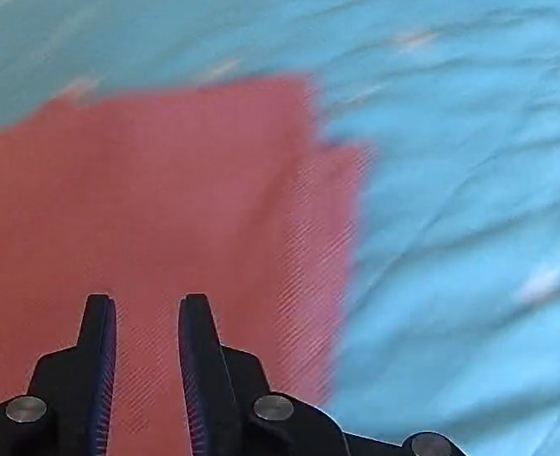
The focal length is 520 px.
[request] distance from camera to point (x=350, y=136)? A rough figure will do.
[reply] 23 centimetres
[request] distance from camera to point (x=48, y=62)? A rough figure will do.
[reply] 30 centimetres
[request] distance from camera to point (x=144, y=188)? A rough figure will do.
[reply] 22 centimetres
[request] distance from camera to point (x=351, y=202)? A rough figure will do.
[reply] 21 centimetres
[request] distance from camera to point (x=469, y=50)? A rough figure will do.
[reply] 26 centimetres
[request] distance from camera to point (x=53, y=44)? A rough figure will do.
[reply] 31 centimetres
